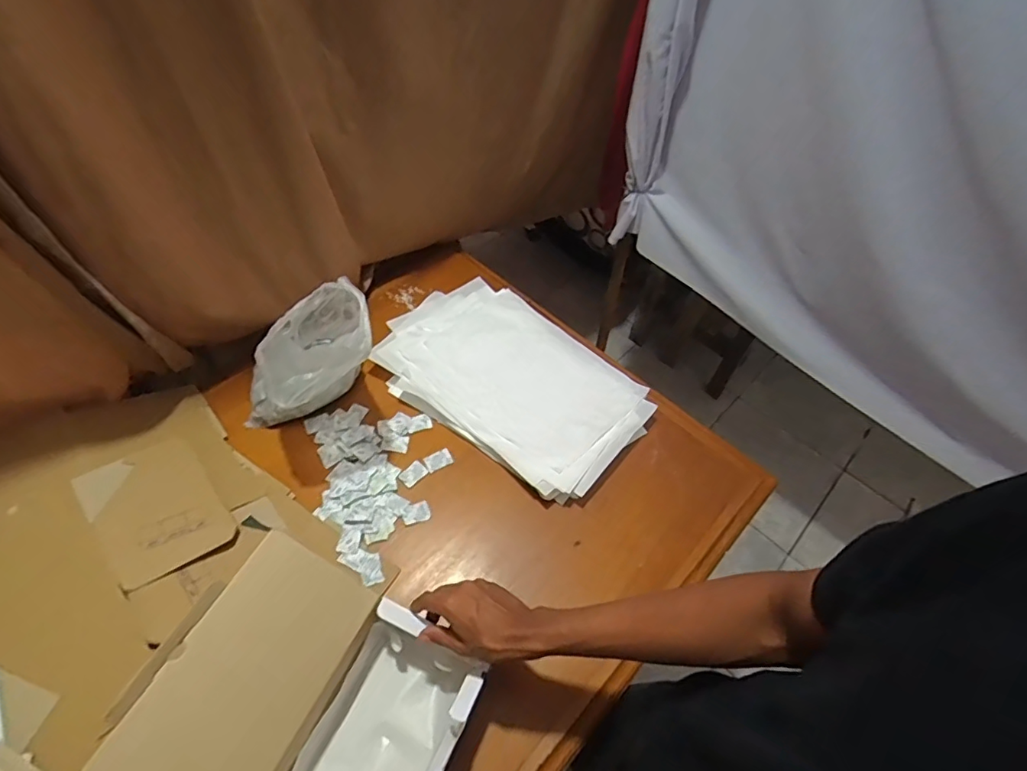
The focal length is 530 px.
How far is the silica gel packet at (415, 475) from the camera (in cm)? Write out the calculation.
Edges: (401, 483), (424, 465)
True size ≈ 4.6 cm
Apparent size = √((424 − 401)² + (483 − 465)²) = 29 px
Depth = focal length × true size ÷ apparent size = 530 × 4.6 ÷ 29 = 84.1 cm
